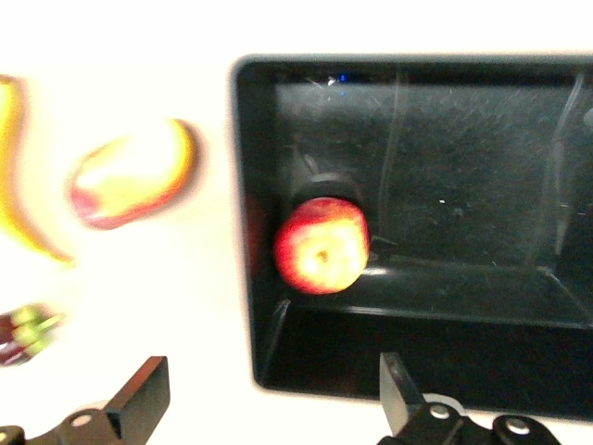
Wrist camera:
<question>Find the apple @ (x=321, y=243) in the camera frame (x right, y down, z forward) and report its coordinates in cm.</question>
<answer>(1.7, 1.3, 26.8)</answer>
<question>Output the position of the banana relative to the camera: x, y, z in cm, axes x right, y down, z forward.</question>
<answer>(-27.9, -0.2, 34.9)</answer>
